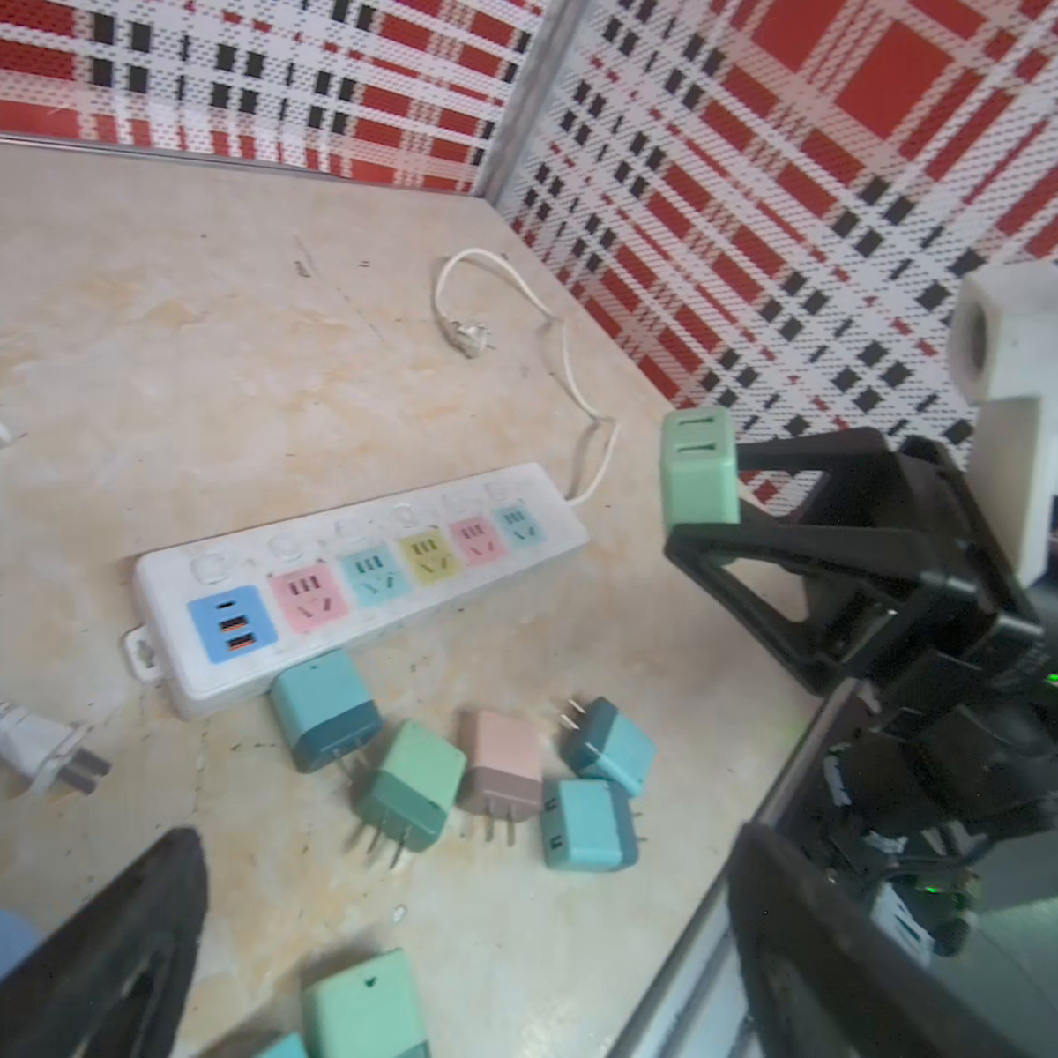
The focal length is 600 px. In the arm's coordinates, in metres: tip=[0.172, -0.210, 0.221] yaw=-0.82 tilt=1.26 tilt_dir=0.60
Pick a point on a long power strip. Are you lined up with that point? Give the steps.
Long power strip: pixel (361, 578)
Spot straight below the gripper: (237, 1018)
Error right in the picture ≈ 0.017 m
Error up in the picture ≈ 0.187 m
Picture right, in the arm's axes = (cos(yaw), sin(yaw)) = (cos(-0.82), sin(-0.82)) = (0.682, -0.731)
Picture up, in the arm's axes = (-sin(yaw), cos(yaw)) = (0.731, 0.682)
Move = error right × picture right + error up × picture up = 0.017 × (0.682, -0.731) + 0.187 × (0.731, 0.682) = (0.148, 0.115) m
Target = tip + move = (0.172, -0.210) + (0.148, 0.115) = (0.320, -0.095) m
Distance to move = √(0.148² + 0.115²) = 0.187 m
Lined up (within 0.02 m)? 0.187 ≥ 0.02, so no
